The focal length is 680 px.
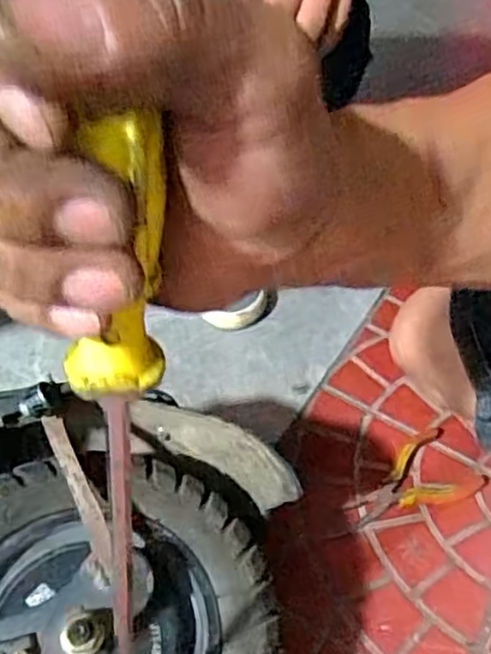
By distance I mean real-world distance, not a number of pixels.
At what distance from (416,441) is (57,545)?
394 mm

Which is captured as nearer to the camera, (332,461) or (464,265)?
(464,265)

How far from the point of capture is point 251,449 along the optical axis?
503mm

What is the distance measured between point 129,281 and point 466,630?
0.550m

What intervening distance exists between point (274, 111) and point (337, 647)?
52.6 centimetres

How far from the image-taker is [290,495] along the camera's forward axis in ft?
1.618

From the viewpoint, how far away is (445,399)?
1.996ft

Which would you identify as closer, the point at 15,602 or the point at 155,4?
the point at 155,4

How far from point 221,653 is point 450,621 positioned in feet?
0.819

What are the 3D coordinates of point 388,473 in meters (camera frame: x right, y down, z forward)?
(0.147, 0.151, 0.688)

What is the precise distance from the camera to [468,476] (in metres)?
0.708

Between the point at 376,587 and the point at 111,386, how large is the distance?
1.585ft

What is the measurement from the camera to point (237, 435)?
505mm

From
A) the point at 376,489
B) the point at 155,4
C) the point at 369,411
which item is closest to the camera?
the point at 155,4

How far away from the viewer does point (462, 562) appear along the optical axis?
2.072ft

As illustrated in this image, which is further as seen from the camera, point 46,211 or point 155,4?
point 46,211

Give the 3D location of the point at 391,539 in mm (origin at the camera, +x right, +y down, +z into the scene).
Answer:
(141, 206, 643)

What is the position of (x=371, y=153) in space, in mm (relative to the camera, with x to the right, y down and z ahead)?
(40, -55, 216)

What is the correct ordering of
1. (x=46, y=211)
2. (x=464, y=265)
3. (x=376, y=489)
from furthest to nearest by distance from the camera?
(x=376, y=489) → (x=464, y=265) → (x=46, y=211)

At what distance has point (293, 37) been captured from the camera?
15.4cm

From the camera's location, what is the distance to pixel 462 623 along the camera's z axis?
0.590 m

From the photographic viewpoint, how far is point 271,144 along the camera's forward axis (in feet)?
0.532

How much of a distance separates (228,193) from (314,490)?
21.44 inches
